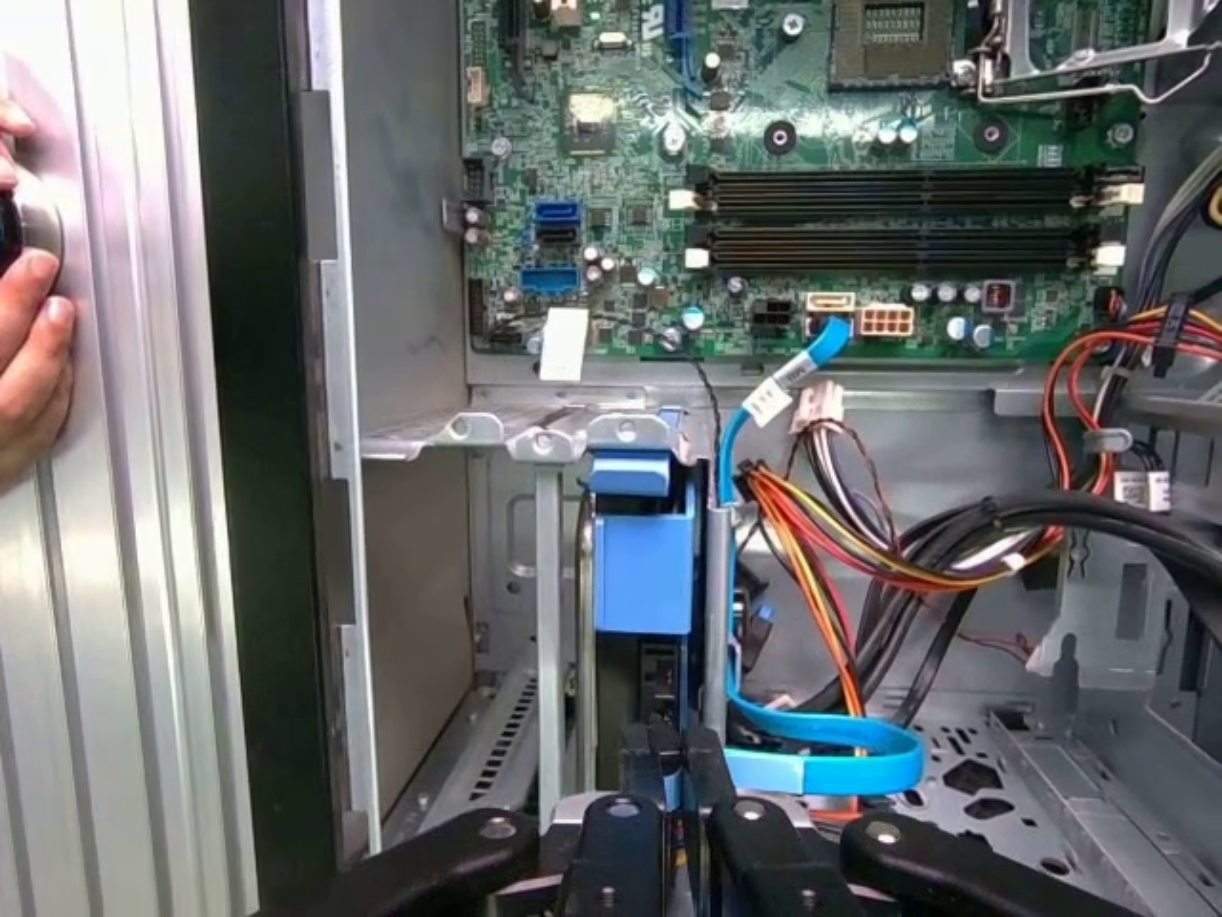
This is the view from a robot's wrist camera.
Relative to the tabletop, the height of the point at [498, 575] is 0.000 metres.
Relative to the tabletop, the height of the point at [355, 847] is 0.164 metres.
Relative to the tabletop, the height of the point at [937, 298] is 0.017 metres.
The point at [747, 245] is 0.019 metres above the tabletop.
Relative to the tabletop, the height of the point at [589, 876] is 0.228 metres.
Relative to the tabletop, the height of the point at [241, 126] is 0.170 metres.
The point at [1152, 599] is 0.056 metres above the tabletop.
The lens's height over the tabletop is 0.311 metres.
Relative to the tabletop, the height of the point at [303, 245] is 0.167 metres.
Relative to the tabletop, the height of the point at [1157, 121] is 0.000 metres.
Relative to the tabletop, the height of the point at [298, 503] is 0.169 metres.
